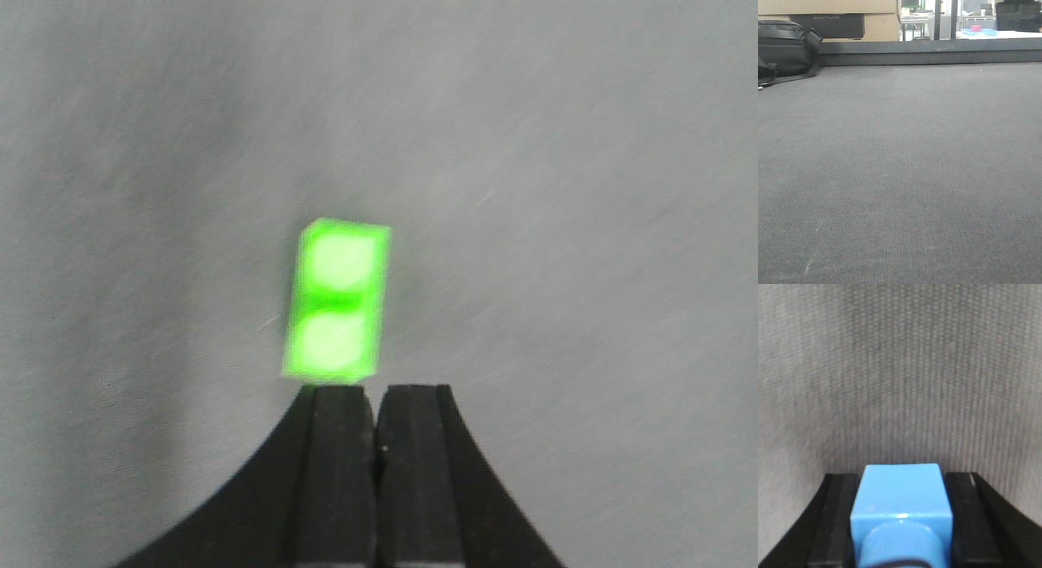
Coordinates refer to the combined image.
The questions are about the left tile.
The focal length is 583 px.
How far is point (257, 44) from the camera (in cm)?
27.3
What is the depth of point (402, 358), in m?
0.27
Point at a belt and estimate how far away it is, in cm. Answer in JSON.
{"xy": [593, 178], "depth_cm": 26.9}
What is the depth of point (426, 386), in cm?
10.7
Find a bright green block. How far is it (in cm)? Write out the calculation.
Location: (338, 302)
Endpoints: (292, 297), (383, 308)
Size in pixels = sqrt((383 - 292)^2 + (308 - 297)^2) = 92 px
True size ≈ 4.2 cm
Distance = focal length * true size / size in pixels = 583 * 4.2 / 92 = 26.6 cm
